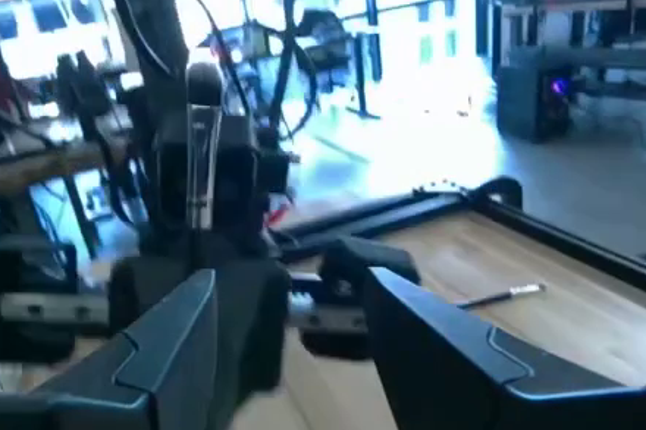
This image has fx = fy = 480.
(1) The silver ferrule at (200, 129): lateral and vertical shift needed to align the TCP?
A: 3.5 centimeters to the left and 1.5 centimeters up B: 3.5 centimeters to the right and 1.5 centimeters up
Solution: A
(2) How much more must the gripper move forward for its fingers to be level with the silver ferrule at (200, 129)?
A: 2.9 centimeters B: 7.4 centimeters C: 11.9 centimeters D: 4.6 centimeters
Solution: C
